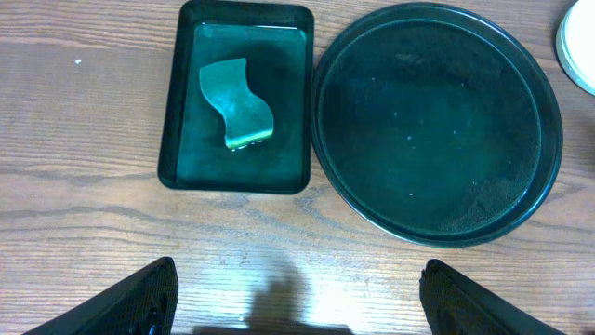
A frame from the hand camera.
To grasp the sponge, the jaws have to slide left.
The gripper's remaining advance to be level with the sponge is 32.2cm.
